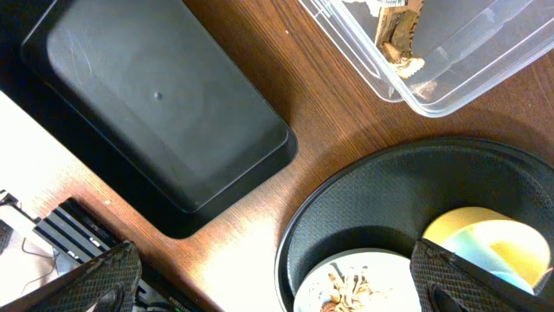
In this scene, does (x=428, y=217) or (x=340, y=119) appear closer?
(x=340, y=119)

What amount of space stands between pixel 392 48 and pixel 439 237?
213 mm

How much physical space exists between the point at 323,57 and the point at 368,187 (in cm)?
15.2

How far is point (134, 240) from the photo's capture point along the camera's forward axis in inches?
14.54

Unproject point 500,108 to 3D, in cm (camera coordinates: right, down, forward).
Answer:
(23.0, -4.9, 28.7)

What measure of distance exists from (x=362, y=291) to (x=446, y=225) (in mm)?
135

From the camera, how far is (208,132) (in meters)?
0.310

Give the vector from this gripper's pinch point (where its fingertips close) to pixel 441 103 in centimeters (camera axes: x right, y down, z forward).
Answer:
(11.3, -7.0, 9.5)

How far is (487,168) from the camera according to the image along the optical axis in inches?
12.08

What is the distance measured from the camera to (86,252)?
1.156 feet

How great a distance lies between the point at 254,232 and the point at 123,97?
217 mm

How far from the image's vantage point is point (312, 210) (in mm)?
337

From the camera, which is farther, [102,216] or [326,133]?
[102,216]

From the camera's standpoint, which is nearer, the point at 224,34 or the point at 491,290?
the point at 491,290

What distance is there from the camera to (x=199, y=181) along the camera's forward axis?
1.091ft

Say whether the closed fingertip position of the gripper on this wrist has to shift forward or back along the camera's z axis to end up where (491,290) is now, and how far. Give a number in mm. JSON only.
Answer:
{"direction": "back", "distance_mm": 34}

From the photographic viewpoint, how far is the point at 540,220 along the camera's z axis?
326 millimetres

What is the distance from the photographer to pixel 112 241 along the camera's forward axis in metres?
0.361

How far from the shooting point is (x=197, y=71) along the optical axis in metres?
0.286

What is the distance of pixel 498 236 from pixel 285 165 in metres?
0.235

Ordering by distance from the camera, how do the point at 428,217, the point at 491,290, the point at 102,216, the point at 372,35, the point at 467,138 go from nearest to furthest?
the point at 491,290
the point at 372,35
the point at 467,138
the point at 428,217
the point at 102,216

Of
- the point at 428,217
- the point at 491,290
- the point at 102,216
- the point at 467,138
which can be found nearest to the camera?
the point at 491,290

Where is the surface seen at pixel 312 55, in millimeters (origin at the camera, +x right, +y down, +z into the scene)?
(34, -100, 276)

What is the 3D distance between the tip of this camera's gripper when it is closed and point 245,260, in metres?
0.299

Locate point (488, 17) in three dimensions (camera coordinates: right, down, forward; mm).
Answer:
(193, -127, 255)

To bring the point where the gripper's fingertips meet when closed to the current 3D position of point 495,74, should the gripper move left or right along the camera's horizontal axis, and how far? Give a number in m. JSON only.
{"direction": "right", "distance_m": 0.143}

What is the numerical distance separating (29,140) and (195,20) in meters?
0.245
